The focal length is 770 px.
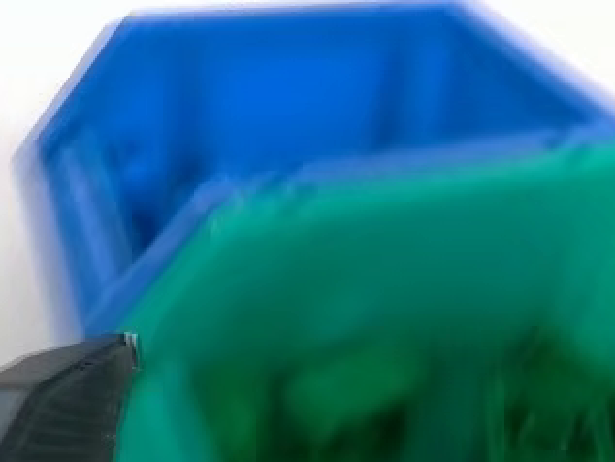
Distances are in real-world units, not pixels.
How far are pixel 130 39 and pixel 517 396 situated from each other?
6.88 inches

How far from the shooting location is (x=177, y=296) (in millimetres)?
181

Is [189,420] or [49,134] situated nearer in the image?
[189,420]

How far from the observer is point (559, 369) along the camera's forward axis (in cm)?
22.5

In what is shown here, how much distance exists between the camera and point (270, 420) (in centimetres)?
19.1

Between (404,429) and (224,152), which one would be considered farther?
(224,152)

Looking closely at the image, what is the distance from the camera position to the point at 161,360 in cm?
18.6

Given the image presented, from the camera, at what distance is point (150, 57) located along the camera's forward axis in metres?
0.279

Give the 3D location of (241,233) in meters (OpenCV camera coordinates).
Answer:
(-0.015, 0.001, 0.180)

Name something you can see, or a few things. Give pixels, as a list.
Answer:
- green bin [400,218]

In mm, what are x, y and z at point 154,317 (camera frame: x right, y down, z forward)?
(-36, 20, 183)

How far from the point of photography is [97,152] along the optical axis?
0.279 meters

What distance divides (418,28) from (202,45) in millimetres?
89

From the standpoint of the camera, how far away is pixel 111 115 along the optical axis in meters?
0.283

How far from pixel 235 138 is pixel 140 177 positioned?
0.046 metres

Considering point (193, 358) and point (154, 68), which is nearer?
point (193, 358)

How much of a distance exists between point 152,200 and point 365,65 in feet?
0.341

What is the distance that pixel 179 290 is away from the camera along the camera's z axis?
0.181 m
